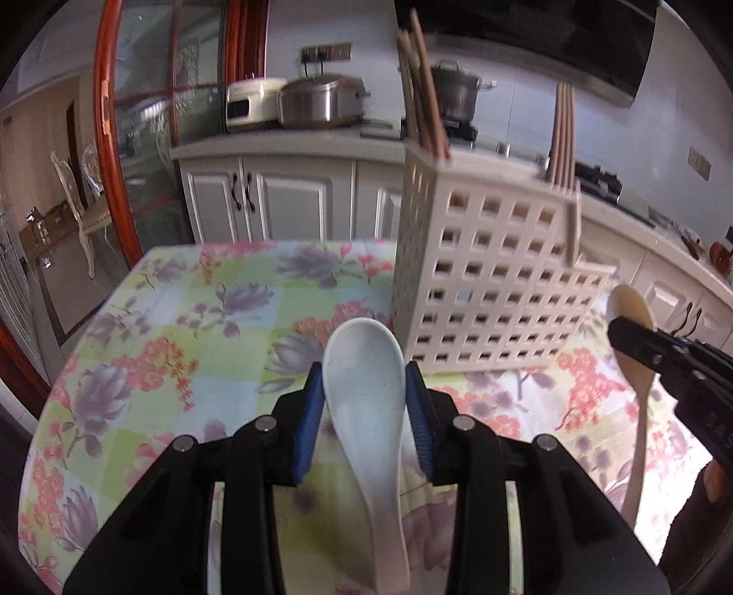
Operator: How much further from the lens than the white ceramic spoon located at (367,412) is the white perforated utensil basket located at (486,275), in millimetres?
Robot: 21 millimetres
Operator: How much further from the lens than the spot at pixel (325,323) is the spot at pixel (343,162)?
[A] 575 millimetres
[B] 374 millimetres
Robot: B
Operator: How much further from the lens than the spot at pixel (568,248) is the spot at pixel (384,199)?
[A] 252 millimetres
[B] 508 millimetres
Robot: B
Operator: How much further from the lens than the spot at pixel (591,307) is the spot at pixel (230,85)?
[A] 141 millimetres
[B] 896 millimetres
[C] 484 millimetres
[D] 261 millimetres
Robot: C
Operator: How far into the scene is the spot at pixel (152,460), counting from the camera?
[A] 183 millimetres
[B] 85 millimetres
[C] 125 millimetres
[D] 58 millimetres
Robot: C
Operator: Next, the distance between the white ceramic spoon located at (367,412) and the white perforated utensil basket located at (486,275).
[A] 93 millimetres
[B] 44 millimetres
Robot: A
Operator: How far is the spot at pixel (152,460) located from the spot at pixel (325,323)?
[A] 118 millimetres
[B] 179 millimetres
Robot: B
Operator: how far away is the spot at pixel (230,85) from the spot at pixel (568,248)
[A] 253 millimetres
[B] 2672 millimetres
[C] 1217 millimetres
[D] 554 millimetres
Robot: C
